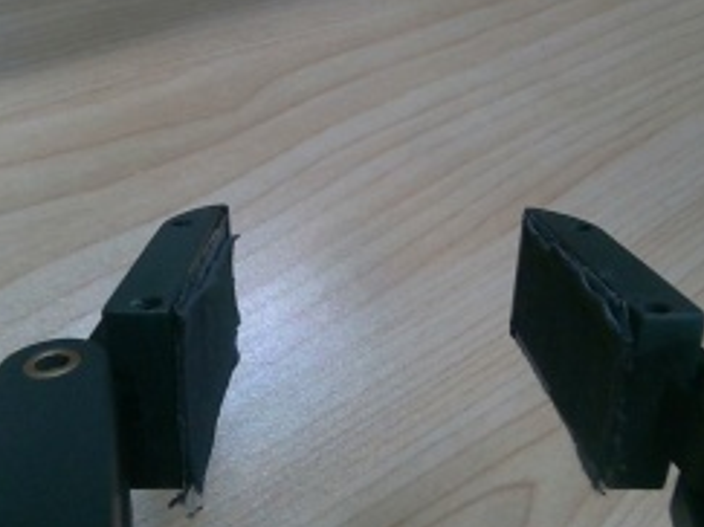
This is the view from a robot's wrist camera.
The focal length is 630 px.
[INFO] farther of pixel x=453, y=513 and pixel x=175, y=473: Pixel x=453, y=513.
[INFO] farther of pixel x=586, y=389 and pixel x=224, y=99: Pixel x=224, y=99.
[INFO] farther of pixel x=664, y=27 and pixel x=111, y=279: Pixel x=664, y=27.
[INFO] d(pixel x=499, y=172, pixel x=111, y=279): 0.115 metres.
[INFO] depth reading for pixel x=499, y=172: 0.191 metres.
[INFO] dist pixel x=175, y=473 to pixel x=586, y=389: 0.057 metres.
